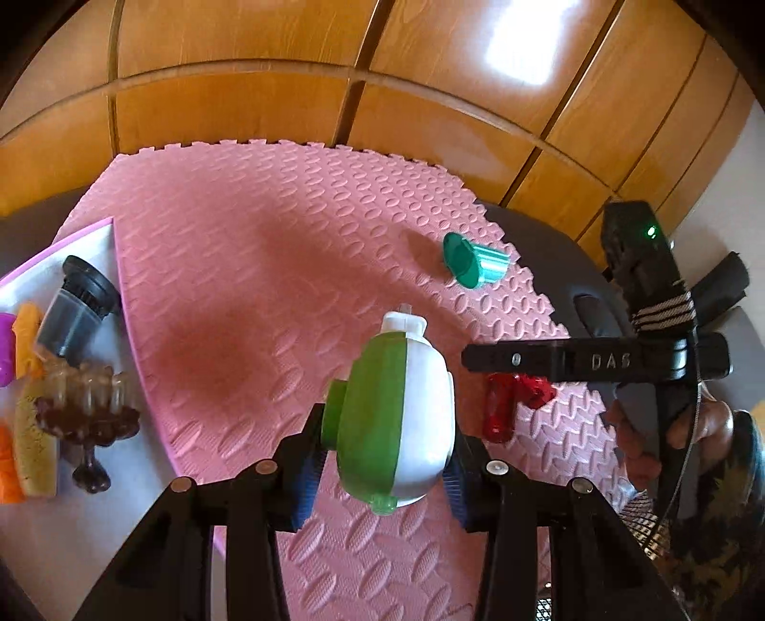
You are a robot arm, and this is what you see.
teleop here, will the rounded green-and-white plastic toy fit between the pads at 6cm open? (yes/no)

Yes.

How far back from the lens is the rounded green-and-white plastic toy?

In camera coordinates, the rounded green-and-white plastic toy has a depth of 8.4cm.

